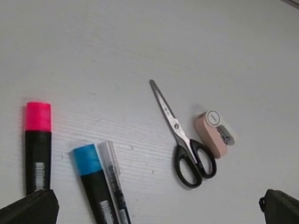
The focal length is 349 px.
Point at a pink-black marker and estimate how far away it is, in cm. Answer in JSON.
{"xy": [38, 146], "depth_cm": 36.7}
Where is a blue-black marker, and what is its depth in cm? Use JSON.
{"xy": [94, 189], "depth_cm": 39.2}
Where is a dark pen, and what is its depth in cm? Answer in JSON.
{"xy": [119, 199], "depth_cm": 41.1}
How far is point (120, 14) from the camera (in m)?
0.466
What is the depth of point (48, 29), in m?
0.412
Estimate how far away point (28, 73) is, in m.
0.391
